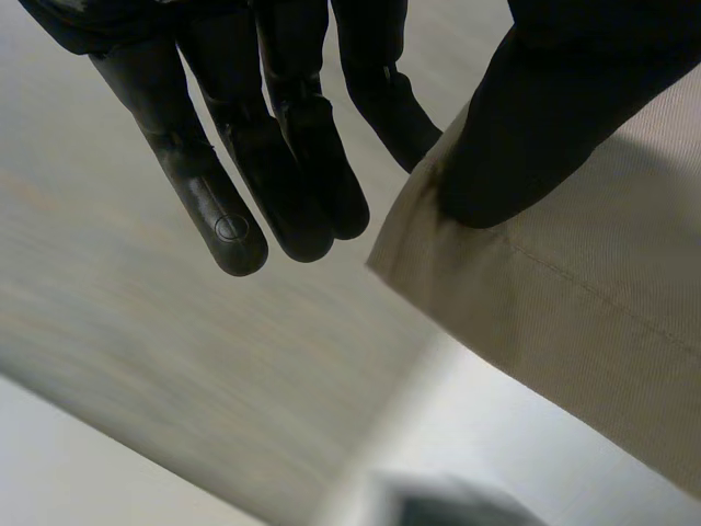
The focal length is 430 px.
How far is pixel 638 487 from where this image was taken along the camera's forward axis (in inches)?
11.30

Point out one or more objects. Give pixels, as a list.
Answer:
- tan cloth [592,297]

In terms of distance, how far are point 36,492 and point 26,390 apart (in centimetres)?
16.3

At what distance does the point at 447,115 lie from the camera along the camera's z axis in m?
0.61

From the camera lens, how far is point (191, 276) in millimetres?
591

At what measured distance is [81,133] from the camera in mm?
560

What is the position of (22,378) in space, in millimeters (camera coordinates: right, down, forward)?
(-443, 151, 574)

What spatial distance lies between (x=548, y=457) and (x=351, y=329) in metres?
0.32

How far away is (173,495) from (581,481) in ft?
1.61

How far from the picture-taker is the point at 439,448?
527mm

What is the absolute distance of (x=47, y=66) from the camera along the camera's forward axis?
0.55 metres

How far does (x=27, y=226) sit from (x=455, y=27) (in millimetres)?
642

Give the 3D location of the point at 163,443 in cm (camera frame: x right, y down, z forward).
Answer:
(-26.6, 25.0, 60.5)

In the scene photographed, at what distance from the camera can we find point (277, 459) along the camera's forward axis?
626 mm

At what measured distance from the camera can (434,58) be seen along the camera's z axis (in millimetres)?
606
